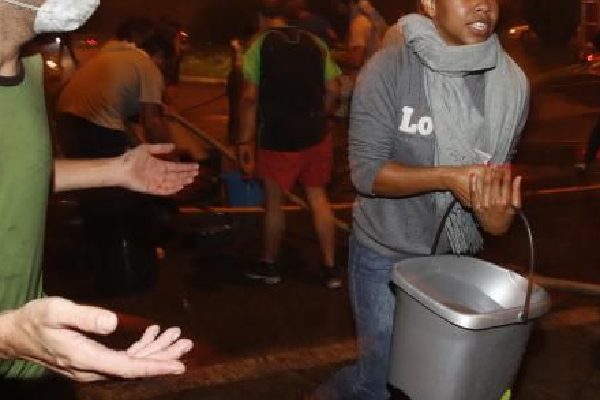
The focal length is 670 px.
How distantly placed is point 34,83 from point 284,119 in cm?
289

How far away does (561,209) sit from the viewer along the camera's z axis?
6533 millimetres

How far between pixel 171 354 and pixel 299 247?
452 centimetres

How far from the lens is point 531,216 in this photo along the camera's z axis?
642cm

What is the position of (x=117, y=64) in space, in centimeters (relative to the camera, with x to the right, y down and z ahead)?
(-126, -96, 474)

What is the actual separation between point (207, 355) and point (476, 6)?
2.68 m

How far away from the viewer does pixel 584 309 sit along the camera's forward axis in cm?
423

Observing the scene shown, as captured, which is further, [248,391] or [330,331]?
[330,331]

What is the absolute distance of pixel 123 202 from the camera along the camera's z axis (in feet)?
15.9

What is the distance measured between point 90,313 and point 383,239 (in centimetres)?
144

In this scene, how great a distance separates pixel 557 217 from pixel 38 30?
5.55m

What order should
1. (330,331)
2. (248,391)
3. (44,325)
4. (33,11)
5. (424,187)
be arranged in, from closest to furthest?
1. (44,325)
2. (33,11)
3. (424,187)
4. (248,391)
5. (330,331)

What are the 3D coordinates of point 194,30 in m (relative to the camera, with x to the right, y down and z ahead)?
(-3.91, -6.38, 24.94)

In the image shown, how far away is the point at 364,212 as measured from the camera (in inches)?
99.7

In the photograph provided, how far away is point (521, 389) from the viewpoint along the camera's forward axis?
3458 mm

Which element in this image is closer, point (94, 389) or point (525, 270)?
point (94, 389)

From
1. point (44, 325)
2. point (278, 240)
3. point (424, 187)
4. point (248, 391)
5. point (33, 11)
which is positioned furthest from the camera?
point (278, 240)

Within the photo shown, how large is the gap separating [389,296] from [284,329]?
1906 millimetres

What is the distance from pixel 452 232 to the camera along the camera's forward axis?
8.18 ft

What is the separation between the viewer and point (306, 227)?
21.1ft

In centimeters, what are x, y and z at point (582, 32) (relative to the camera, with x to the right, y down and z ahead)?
(574, -338, 1270)

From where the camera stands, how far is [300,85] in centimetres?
467

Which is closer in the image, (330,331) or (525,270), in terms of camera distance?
(330,331)
